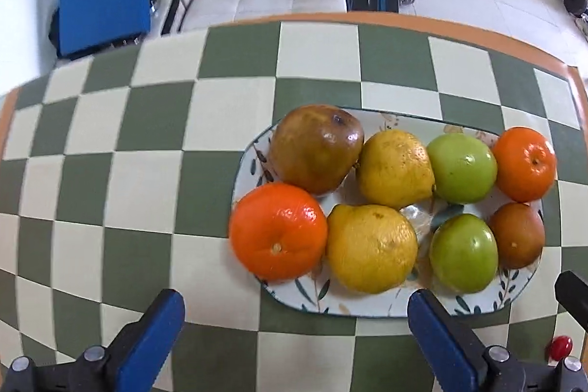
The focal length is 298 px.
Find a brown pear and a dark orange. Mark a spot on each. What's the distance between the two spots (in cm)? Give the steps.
Brown pear: pixel (317, 154), depth ≈ 18.2 cm
Dark orange: pixel (516, 237), depth ≈ 18.1 cm
Difference across the image ≈ 16.5 cm
Depth difference = 18.2 - 18.1 = 0.1 cm
Distance = √(difference across the image² + depth difference²) = √(16.5² + 0.1²) = 16.5 cm
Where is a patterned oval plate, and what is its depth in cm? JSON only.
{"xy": [359, 304], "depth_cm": 21.1}
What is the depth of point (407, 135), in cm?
19.2
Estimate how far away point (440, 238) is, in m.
0.199
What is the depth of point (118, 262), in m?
0.246
